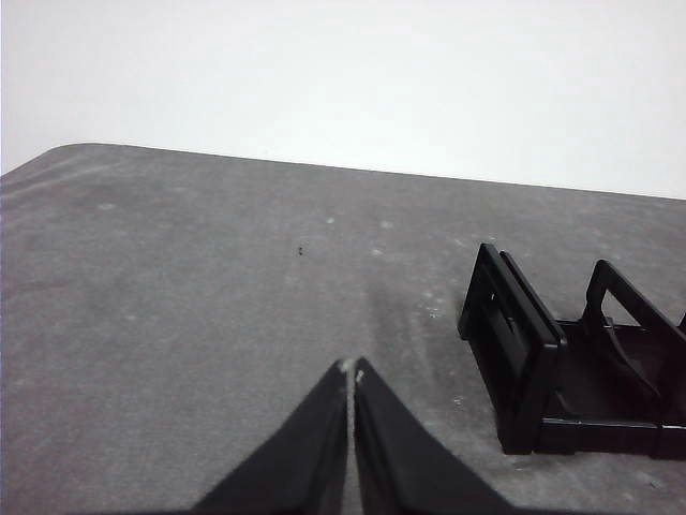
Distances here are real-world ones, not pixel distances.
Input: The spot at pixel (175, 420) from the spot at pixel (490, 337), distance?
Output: 20.7 centimeters
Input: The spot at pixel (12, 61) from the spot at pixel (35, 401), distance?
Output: 57.1 centimeters
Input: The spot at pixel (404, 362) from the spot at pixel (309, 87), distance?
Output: 45.4 centimeters
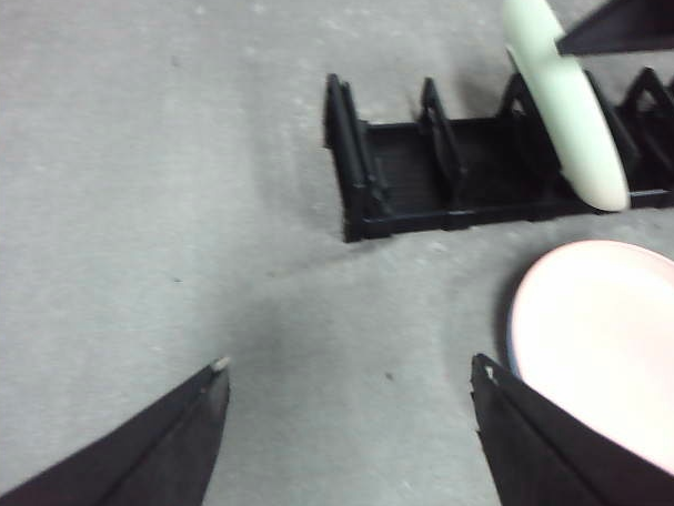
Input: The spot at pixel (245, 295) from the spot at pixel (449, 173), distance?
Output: 20.1 centimeters
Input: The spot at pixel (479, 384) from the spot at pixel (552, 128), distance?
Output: 27.0 centimeters
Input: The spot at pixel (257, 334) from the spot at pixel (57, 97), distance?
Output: 30.5 centimeters
